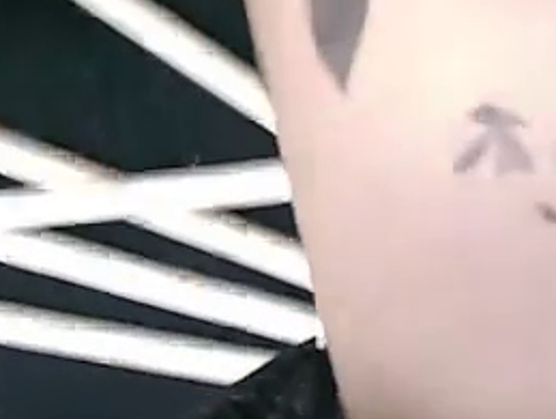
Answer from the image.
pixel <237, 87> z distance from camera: 16.9 centimetres
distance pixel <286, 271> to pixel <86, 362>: 5.0 centimetres
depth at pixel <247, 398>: 12.1 centimetres
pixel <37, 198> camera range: 18.6 centimetres
